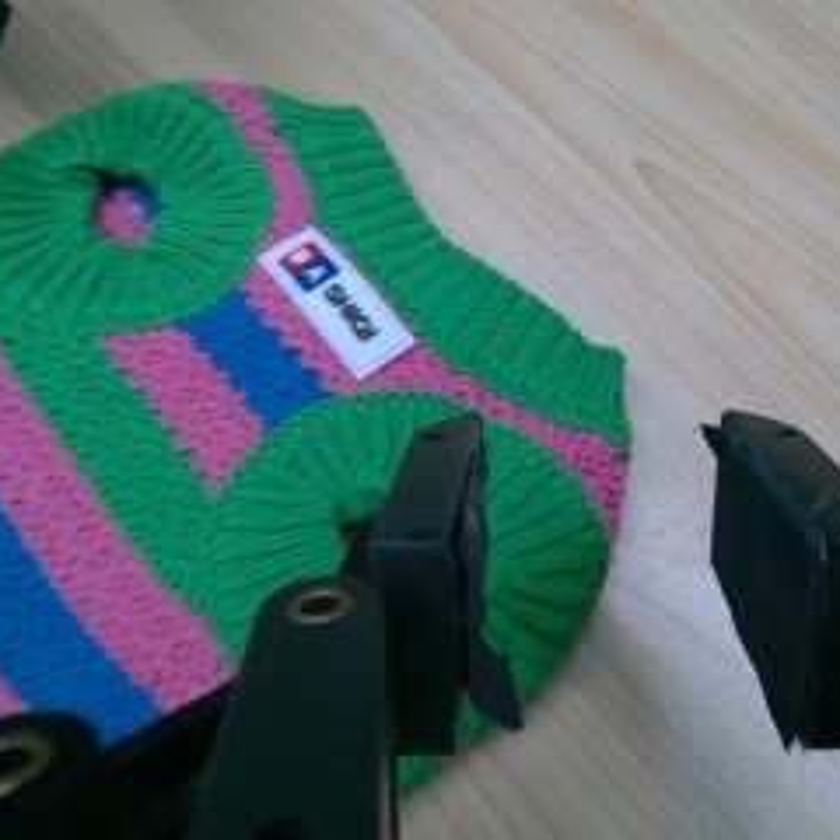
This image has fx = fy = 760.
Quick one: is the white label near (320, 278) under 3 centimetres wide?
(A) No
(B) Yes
(B) Yes

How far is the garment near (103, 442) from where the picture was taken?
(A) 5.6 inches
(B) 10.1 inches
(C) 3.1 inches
(A) 5.6 inches

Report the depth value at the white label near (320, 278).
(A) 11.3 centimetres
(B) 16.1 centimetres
(B) 16.1 centimetres

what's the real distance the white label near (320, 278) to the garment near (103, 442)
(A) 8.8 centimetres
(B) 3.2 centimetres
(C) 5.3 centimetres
(C) 5.3 centimetres

